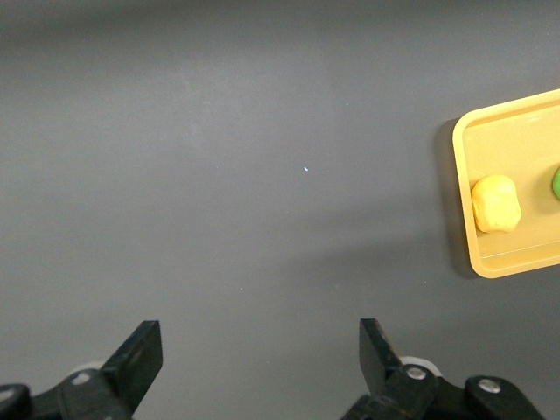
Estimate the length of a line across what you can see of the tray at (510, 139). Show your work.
Actual size: about 26.3 cm
Edge pixels: (506, 102), (506, 275)
Size in the image = 275 - 102 = 173 px
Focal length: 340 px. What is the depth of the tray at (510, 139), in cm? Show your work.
Distance = focal length * actual size / size in the image = 340 * 26.3 / 173 = 51.7 cm
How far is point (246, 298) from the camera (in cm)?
57.2
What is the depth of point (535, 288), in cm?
56.4
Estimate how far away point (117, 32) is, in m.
0.492
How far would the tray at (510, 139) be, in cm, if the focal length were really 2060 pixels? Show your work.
Distance = focal length * actual size / size in the image = 2060 * 26.3 / 173 = 313.2 cm
